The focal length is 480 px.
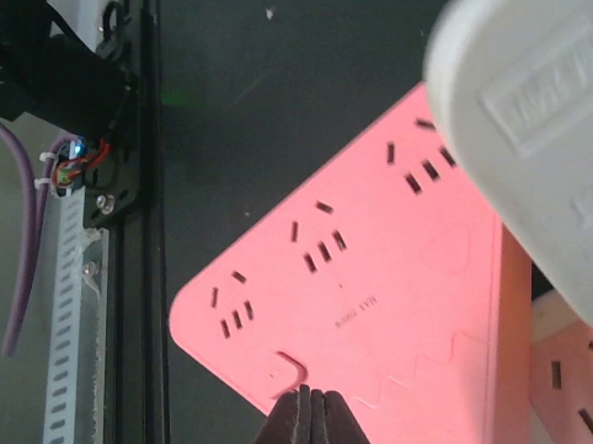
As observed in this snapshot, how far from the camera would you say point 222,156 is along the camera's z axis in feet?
1.003

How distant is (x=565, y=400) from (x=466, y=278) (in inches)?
1.76

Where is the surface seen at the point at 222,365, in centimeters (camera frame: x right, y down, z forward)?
(-2.6, 5.1, 16.7)

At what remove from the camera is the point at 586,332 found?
0.130 meters

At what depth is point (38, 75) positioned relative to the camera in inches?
12.92

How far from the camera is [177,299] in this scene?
0.633ft

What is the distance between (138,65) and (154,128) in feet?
0.203

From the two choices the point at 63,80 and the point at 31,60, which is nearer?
the point at 31,60

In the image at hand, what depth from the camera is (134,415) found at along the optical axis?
10.97 inches

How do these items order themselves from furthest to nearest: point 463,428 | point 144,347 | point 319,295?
1. point 144,347
2. point 319,295
3. point 463,428

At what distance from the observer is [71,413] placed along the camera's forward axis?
0.316 meters

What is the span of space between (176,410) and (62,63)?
9.74 inches

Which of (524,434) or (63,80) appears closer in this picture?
(524,434)

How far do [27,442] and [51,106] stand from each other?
0.798ft

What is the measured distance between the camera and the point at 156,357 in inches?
11.14

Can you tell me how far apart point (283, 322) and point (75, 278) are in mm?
266

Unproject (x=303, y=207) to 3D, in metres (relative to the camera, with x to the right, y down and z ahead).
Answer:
(0.002, -0.005, 0.168)

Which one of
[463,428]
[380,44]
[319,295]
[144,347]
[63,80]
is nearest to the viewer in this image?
[463,428]

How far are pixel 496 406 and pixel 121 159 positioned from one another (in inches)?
12.53

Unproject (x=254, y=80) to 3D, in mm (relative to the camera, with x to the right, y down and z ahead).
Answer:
(-27, -89, 311)

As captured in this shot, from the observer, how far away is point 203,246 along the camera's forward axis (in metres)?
0.289

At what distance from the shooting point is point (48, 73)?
33.4cm

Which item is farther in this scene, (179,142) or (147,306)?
(179,142)
